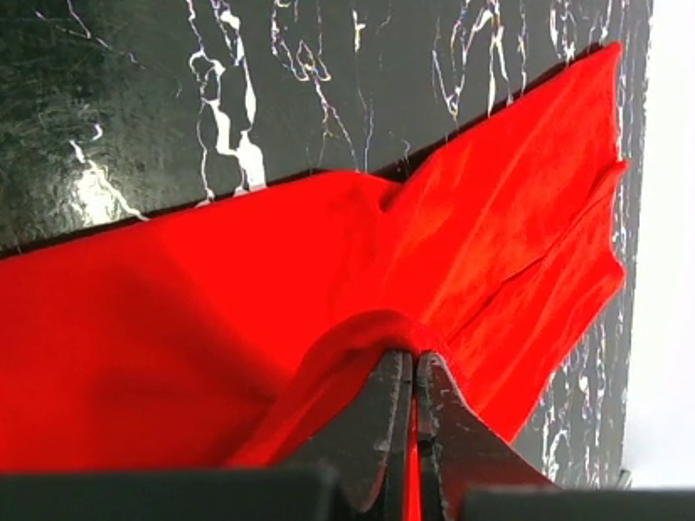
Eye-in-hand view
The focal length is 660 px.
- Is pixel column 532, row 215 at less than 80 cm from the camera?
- yes
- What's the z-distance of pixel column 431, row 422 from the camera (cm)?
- It's 9.5 cm away.
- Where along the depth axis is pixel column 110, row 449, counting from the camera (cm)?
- Pixel column 110, row 449 sits about 20.3 cm away.
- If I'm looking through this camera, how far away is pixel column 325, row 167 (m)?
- It's about 0.273 m away.
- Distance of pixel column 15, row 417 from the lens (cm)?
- It's 18.1 cm away.
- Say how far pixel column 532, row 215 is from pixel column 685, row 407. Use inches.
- Straight line: 21.5 in.
